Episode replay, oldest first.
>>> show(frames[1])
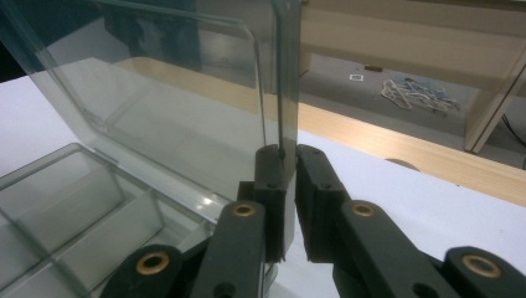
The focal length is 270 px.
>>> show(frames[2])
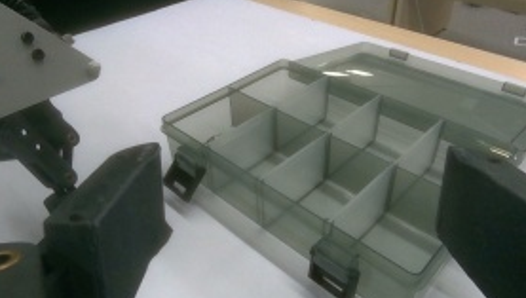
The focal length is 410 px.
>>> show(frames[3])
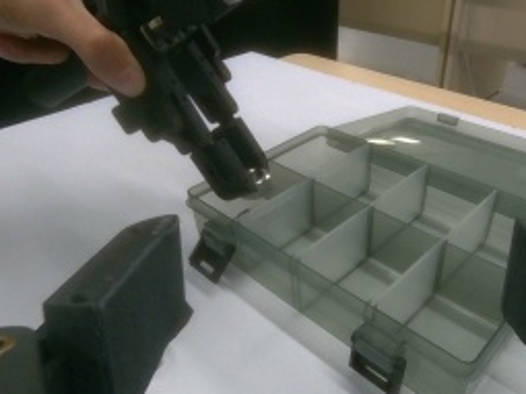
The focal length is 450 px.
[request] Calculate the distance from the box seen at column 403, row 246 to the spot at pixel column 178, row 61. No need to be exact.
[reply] Roughly 17 cm
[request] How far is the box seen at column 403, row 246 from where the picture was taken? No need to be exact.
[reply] Roughly 25 cm
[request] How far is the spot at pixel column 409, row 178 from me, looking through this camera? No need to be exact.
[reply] Roughly 28 cm
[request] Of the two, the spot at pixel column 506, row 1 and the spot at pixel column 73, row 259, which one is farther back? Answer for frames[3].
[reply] The spot at pixel column 506, row 1
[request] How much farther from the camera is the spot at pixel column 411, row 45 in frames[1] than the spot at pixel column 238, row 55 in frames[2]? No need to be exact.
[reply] 84 cm
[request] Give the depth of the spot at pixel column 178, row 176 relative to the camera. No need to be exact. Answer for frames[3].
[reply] Roughly 39 cm
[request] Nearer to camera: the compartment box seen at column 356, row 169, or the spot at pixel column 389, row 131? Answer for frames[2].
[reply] The compartment box seen at column 356, row 169
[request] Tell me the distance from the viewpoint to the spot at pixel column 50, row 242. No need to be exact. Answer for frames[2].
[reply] Roughly 6 cm
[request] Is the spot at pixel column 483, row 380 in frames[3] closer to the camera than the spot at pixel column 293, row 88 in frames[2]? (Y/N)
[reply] Y
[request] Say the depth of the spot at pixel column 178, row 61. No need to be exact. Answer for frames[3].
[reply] Roughly 27 cm
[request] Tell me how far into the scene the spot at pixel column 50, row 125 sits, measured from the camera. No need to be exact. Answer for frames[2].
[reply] Roughly 22 cm
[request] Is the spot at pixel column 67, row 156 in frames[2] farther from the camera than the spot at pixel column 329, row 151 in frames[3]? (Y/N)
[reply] N
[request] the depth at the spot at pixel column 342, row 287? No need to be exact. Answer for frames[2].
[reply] Roughly 21 cm
